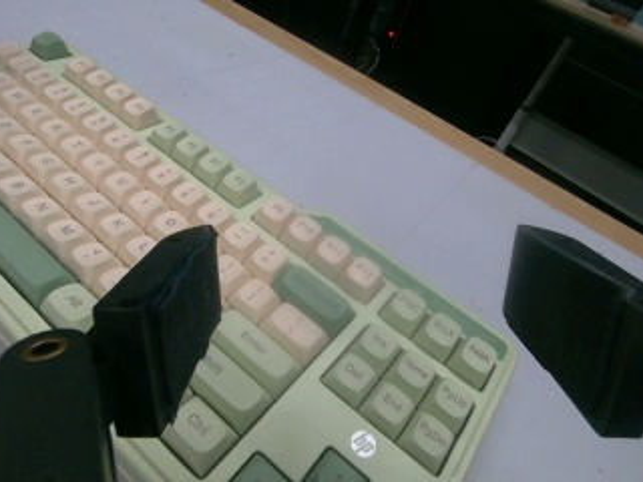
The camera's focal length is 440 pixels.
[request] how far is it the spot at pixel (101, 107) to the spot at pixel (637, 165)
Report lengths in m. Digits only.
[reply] 1.640
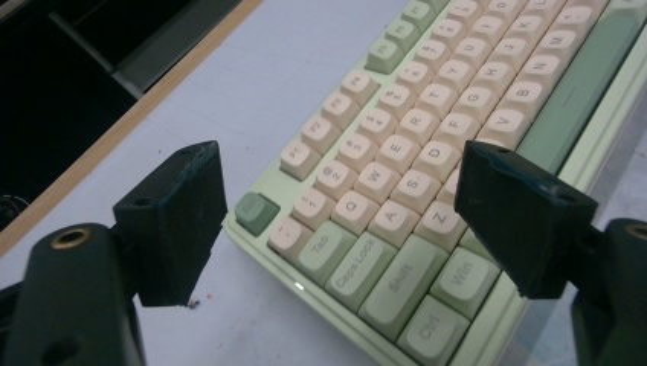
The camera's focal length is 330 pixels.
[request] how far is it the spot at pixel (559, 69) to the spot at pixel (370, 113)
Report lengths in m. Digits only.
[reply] 0.092
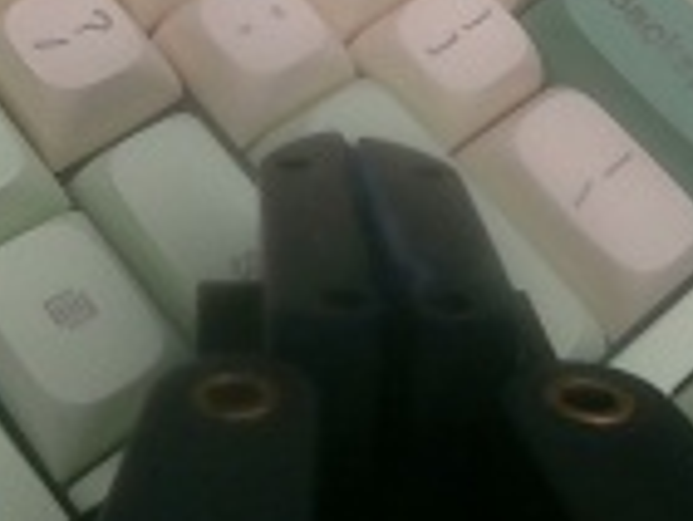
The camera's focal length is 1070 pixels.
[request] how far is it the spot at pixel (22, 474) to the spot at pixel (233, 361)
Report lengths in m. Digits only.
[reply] 0.036
